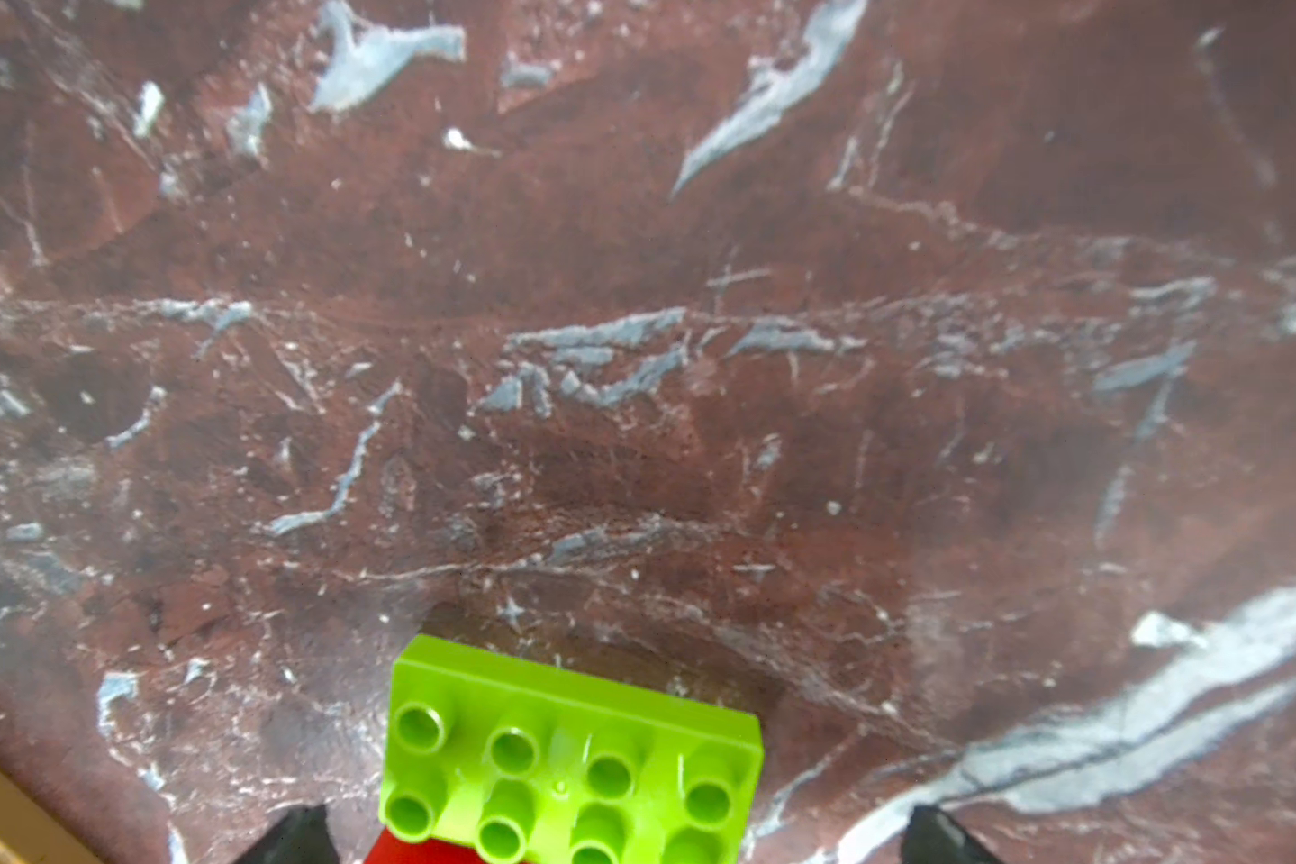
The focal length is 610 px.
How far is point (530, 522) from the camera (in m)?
0.106
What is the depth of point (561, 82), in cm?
9.1
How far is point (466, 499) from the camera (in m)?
0.106
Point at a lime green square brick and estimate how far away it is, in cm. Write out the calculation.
Position in the image: (586, 777)
Opposite edges: (389, 735), (745, 822)
Span in the image = √((745 - 389)² + (822 - 735)²) = 366 px
Actual span ≈ 5.9 cm
Depth = focal length · actual span / span in the image = 610 · 5.9 / 366 = 9.8 cm
